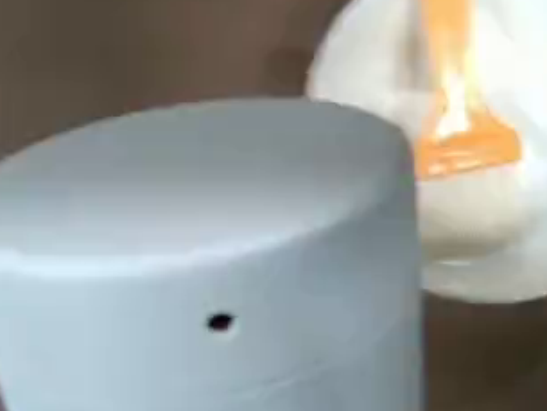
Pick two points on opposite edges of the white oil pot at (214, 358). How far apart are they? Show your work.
Real span: about 5.1 cm
Edge pixels: (1, 394), (422, 374)
Span in the image = sqrt((422 - 1)^2 + (394 - 374)^2) = 421 px
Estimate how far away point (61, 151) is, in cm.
9.6
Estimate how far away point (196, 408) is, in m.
0.072
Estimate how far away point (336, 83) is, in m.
0.231
